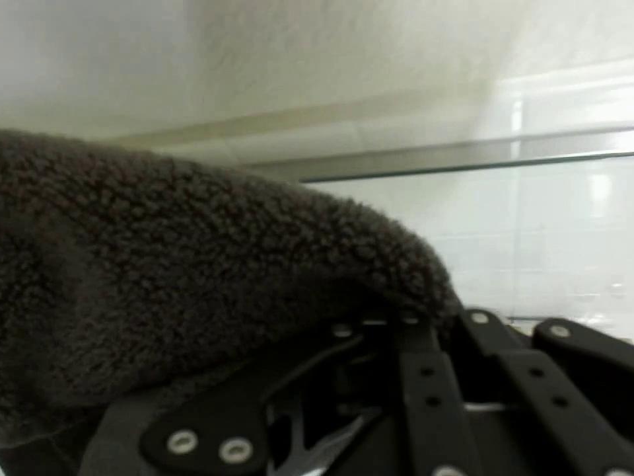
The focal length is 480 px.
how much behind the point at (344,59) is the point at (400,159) About 3.3 inches
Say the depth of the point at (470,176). About 15.2 inches
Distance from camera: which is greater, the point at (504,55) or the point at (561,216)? The point at (561,216)
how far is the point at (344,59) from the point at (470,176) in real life About 6.0 inches
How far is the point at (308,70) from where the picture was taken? About 12.1 inches
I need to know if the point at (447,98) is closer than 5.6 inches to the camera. Nope
